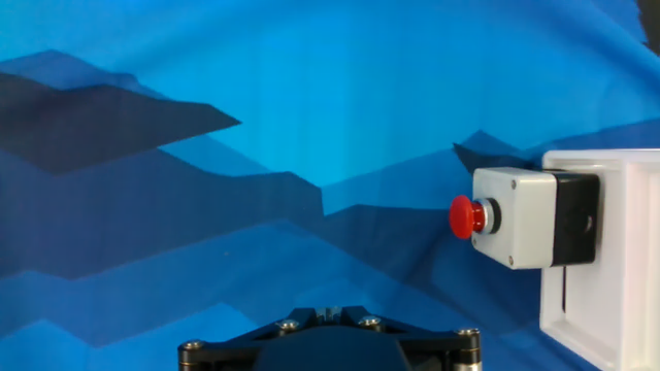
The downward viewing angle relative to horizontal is 81°.
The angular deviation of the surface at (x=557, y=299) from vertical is 83°.
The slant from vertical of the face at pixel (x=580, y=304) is 8°.
